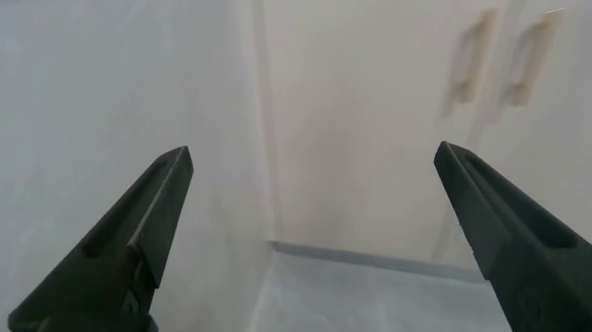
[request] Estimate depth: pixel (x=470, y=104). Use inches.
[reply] 22.5
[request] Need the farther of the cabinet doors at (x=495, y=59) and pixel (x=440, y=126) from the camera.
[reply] pixel (x=440, y=126)
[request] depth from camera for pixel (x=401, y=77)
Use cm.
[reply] 56.5
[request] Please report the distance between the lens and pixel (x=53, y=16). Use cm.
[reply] 25.8
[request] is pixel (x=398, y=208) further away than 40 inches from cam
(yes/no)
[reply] No
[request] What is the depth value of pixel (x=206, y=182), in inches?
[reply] 20.0
